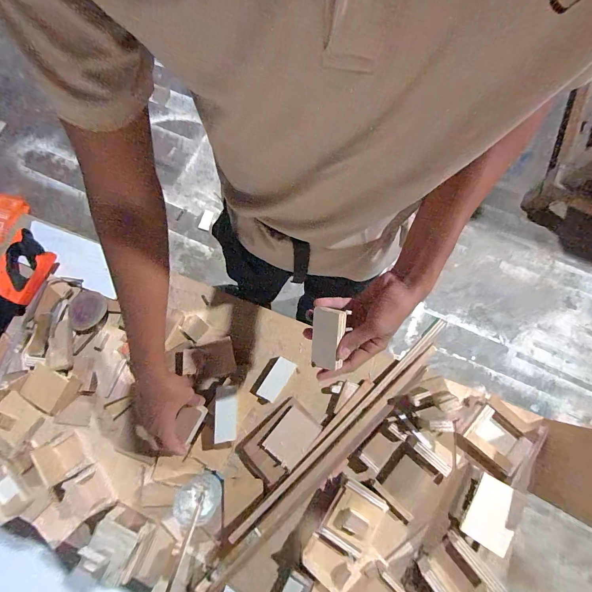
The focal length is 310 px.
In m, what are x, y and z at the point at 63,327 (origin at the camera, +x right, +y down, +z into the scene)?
(-0.476, 0.065, 0.628)

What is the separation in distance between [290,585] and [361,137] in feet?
2.19

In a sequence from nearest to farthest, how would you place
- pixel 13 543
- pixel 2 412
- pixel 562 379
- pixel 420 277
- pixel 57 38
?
1. pixel 57 38
2. pixel 420 277
3. pixel 2 412
4. pixel 13 543
5. pixel 562 379

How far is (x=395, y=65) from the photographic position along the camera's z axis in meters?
0.19

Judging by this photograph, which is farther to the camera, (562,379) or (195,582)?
(562,379)

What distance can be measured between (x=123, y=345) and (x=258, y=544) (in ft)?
1.45

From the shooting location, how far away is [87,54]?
220 mm

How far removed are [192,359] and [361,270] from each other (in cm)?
35.7

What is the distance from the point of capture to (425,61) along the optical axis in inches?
7.33

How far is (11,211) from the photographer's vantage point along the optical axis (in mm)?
1485

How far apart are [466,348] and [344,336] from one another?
4.165 feet

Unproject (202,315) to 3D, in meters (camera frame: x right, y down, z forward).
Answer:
(-0.193, 0.040, 0.634)

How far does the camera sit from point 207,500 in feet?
1.71

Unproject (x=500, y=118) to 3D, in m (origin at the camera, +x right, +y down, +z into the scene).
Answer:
(0.150, -0.130, 0.225)

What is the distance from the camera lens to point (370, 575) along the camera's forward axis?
50.1cm

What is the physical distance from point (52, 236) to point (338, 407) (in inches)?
27.98

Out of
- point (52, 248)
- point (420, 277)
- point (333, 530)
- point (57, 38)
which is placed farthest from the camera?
point (52, 248)

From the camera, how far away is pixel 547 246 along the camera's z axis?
152.2 centimetres

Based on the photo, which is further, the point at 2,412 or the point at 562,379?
the point at 562,379

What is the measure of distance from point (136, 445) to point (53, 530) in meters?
0.18

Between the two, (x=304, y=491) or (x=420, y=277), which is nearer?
(x=420, y=277)

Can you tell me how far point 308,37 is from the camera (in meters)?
0.18

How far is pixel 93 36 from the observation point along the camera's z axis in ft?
0.70
